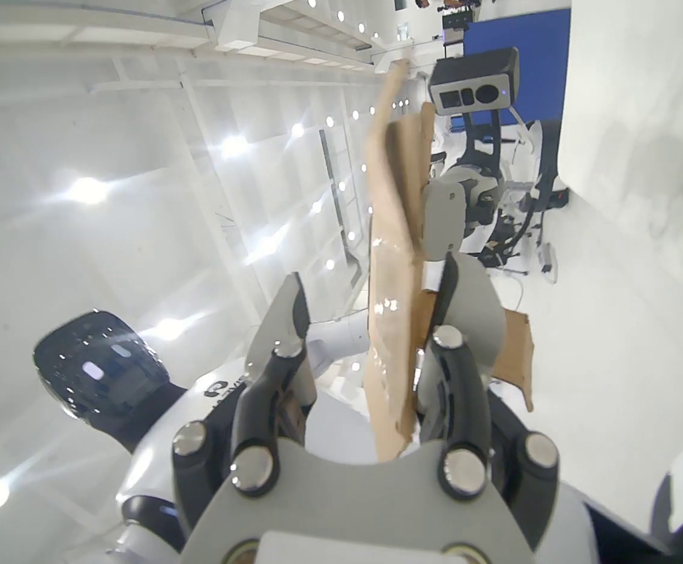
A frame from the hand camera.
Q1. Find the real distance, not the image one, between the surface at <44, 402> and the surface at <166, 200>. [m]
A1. approx. 2.83 m

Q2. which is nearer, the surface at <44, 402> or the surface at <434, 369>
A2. the surface at <434, 369>

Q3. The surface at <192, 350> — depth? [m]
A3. approx. 4.52 m

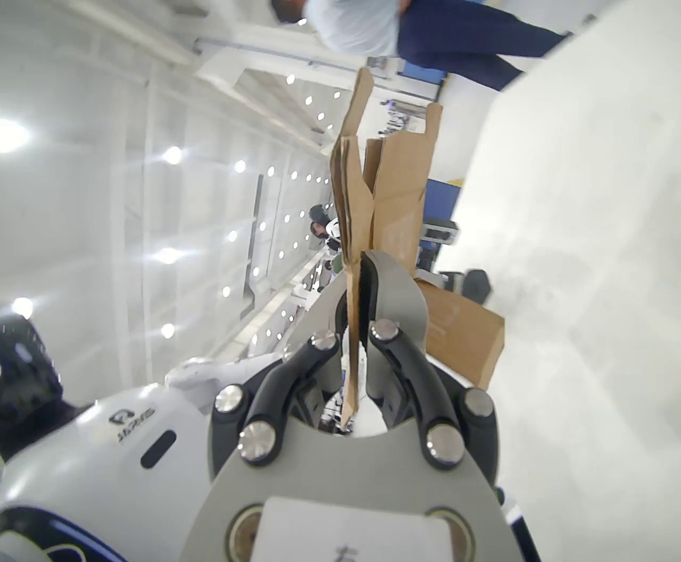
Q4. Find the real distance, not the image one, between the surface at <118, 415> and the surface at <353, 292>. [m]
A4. approx. 0.51 m

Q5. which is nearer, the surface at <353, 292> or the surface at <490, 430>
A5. the surface at <490, 430>

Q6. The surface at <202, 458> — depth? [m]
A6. approx. 0.41 m

